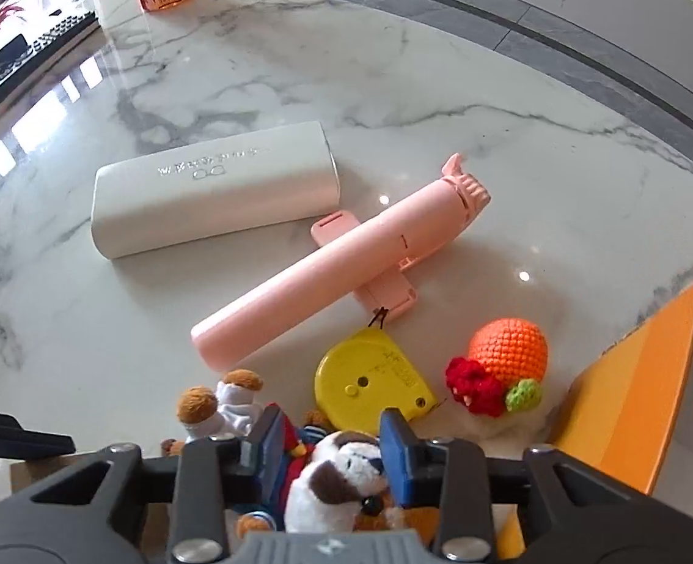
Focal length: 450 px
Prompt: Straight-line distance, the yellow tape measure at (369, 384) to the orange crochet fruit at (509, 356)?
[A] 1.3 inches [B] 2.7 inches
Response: [B] 2.7 inches

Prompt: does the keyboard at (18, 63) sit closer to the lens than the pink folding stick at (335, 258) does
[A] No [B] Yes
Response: [A] No

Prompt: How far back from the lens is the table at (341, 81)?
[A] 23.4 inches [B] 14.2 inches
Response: [B] 14.2 inches

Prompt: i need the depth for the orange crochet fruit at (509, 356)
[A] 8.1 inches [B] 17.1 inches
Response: [A] 8.1 inches

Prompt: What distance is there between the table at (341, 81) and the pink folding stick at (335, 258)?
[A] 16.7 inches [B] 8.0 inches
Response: [B] 8.0 inches

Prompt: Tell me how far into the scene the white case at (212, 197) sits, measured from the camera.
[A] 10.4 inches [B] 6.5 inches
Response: [A] 10.4 inches

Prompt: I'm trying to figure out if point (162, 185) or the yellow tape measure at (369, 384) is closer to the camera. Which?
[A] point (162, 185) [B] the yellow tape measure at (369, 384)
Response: [B] the yellow tape measure at (369, 384)

